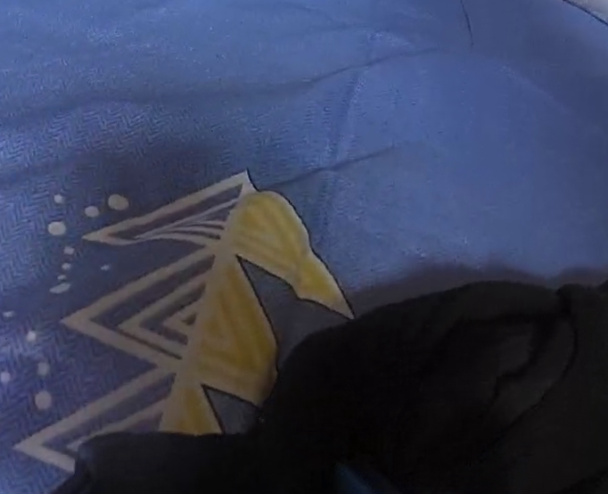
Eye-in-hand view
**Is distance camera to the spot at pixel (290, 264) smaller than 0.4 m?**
Yes.

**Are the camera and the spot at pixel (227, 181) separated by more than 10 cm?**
Yes.

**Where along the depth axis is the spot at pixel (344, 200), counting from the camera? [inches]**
The spot at pixel (344, 200) sits 9.7 in from the camera.

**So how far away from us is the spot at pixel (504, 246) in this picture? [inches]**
The spot at pixel (504, 246) has a depth from the camera of 10.4 in.

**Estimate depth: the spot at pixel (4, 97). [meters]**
Measured from the camera, the spot at pixel (4, 97) is 0.229 m away.

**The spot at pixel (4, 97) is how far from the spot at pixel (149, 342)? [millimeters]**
Between the spot at pixel (149, 342) and the spot at pixel (4, 97), the distance is 123 mm.

